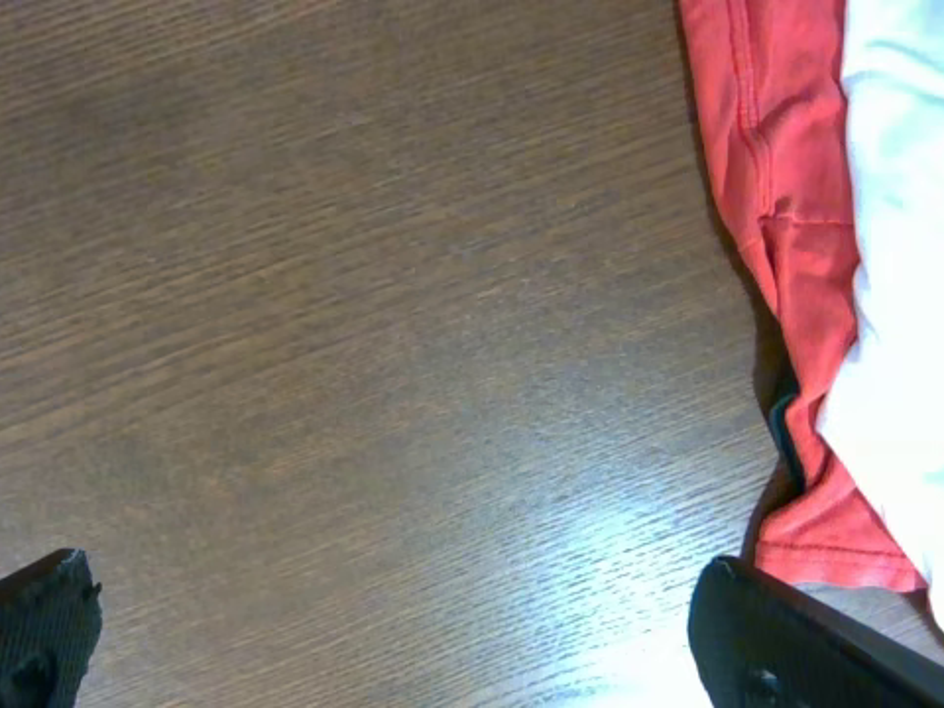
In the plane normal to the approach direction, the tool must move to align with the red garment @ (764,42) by 13.0 cm right and 7.8 cm up.
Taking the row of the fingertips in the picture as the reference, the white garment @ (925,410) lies above it.
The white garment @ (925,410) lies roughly 23.8 cm from the fingertips.
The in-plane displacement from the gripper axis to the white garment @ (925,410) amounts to 19.4 cm right and 4.4 cm down.
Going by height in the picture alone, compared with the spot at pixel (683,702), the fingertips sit higher.
